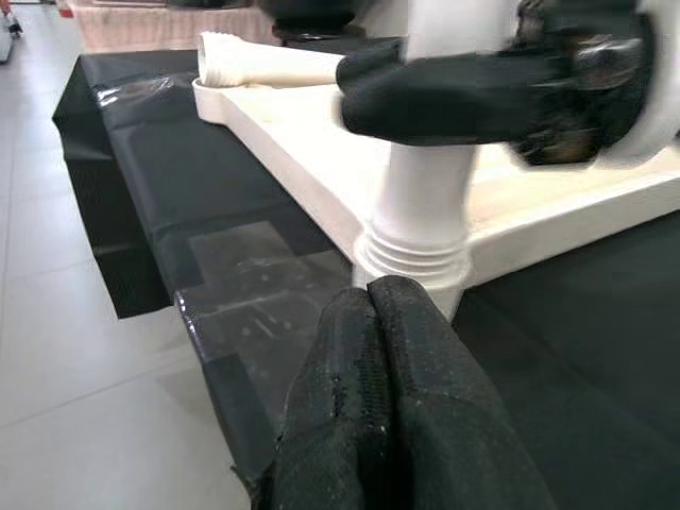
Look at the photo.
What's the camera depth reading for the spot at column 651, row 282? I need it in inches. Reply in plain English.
It's 11.3 inches away.
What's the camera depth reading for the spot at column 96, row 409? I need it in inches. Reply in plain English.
It's 33.8 inches away.
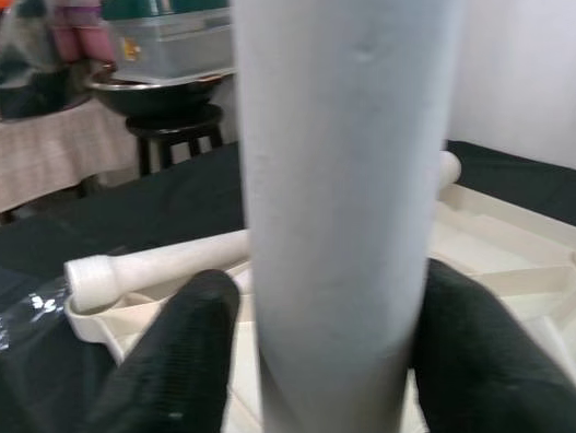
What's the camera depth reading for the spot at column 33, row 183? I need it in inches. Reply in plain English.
It's 41.5 inches away.
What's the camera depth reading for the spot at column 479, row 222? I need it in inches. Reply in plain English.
It's 22.2 inches away.
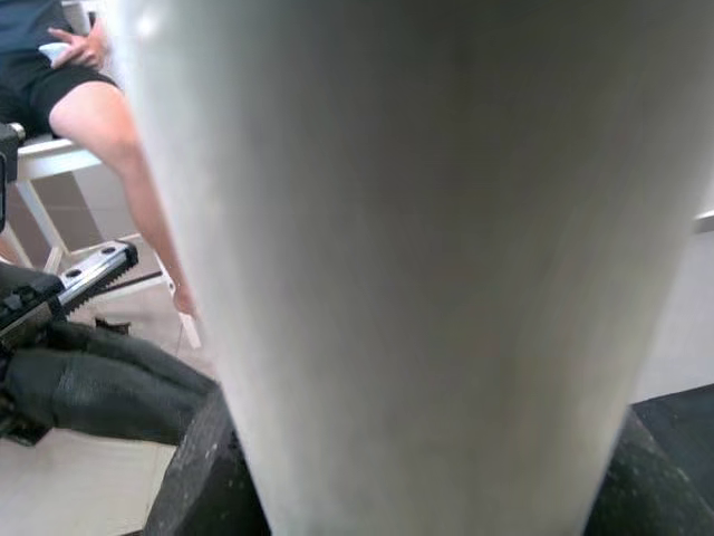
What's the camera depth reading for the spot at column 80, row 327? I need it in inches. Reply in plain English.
It's 7.2 inches away.
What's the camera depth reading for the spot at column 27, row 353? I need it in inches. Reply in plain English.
It's 6.7 inches away.
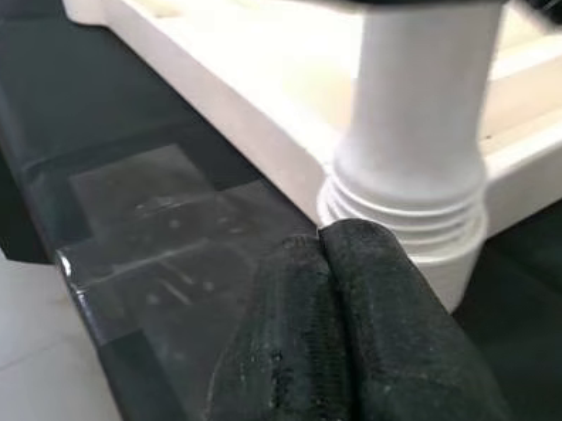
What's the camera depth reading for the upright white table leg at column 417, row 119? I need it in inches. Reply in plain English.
It's 6.1 inches away.
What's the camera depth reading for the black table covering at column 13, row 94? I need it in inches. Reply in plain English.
It's 13.1 inches away.
